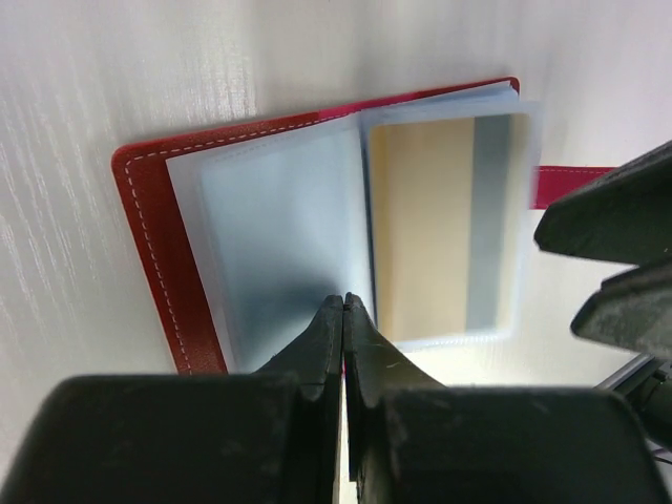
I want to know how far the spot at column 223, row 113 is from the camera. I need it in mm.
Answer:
115 mm, roughly.
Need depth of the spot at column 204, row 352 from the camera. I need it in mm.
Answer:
Somewhere near 133 mm.
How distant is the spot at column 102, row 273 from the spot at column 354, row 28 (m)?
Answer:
Best guess: 0.104 m.
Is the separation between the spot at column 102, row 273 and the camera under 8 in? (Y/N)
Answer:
Y
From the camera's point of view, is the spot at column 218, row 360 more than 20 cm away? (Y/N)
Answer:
N
